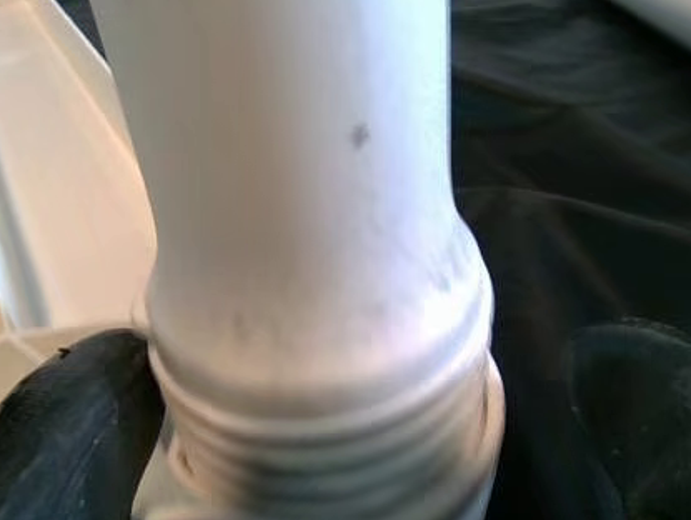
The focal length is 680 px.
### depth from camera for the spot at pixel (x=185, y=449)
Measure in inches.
3.2

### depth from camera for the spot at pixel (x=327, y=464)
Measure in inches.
2.8

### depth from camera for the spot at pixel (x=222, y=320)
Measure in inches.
2.7

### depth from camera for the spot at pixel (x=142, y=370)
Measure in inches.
3.1

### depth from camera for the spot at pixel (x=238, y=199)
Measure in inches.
2.5

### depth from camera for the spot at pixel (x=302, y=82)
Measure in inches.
2.3

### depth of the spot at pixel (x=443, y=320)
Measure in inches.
2.9

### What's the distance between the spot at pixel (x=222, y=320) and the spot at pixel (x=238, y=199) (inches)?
0.5

